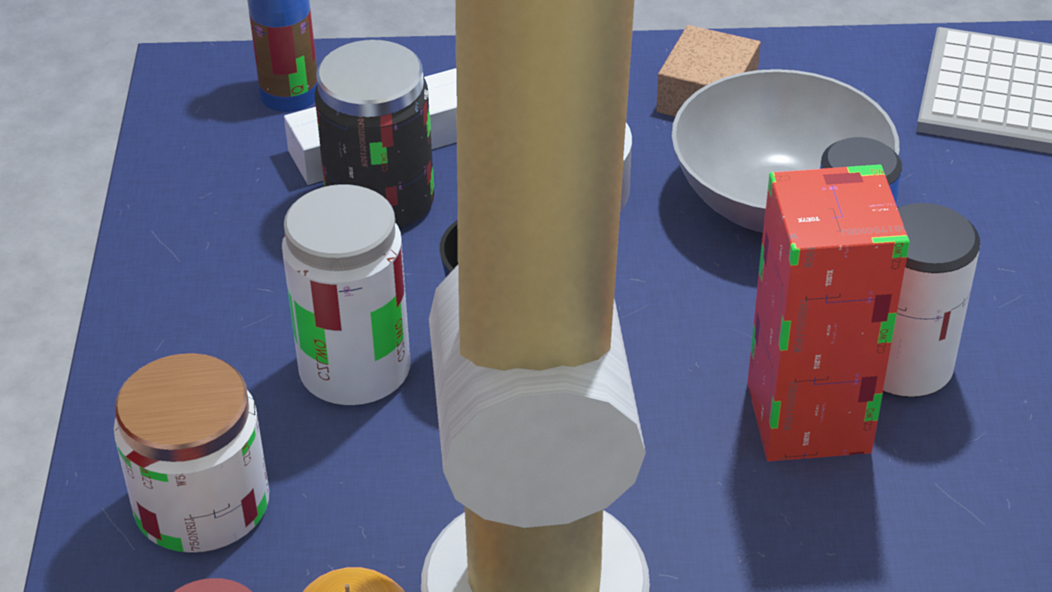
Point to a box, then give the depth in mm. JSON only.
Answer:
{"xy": [825, 310], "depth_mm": 1108}

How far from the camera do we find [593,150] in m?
0.83

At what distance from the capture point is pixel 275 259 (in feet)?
4.41

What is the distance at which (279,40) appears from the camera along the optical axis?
4.672 feet

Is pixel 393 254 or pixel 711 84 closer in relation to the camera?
pixel 393 254

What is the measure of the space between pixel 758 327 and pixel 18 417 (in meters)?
1.54

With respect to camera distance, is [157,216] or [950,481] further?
[157,216]

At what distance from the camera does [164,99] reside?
1.49 metres

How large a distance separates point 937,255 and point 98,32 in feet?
7.35

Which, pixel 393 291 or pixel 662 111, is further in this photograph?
pixel 662 111

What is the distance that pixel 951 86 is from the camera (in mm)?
1463

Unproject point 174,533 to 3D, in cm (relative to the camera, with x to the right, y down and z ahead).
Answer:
(-21.5, 14.5, 113.0)

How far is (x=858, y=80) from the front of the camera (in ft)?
4.90

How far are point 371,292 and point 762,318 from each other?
0.25 m

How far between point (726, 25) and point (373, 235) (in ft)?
6.76

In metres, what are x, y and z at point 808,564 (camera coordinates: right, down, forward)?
(0.175, 0.166, 1.138)

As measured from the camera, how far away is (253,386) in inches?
49.32

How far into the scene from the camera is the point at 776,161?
55.65 inches

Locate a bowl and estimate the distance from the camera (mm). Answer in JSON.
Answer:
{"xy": [766, 134], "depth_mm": 1419}
